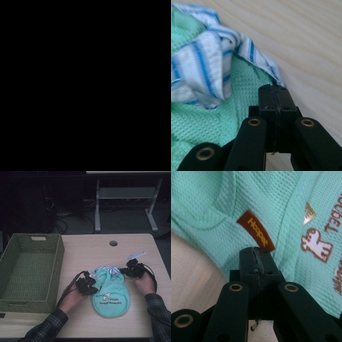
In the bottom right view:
Input: Can u tell how long the little brown label at x=258, y=232 is
Round it.
Output: From one end to the other, the little brown label at x=258, y=232 is roughly 3cm.
Input: What's the distance to the little brown label at x=258, y=232 from the camera position? Round it.
Output: Seen from the camera, the little brown label at x=258, y=232 lies at a depth of 10cm.
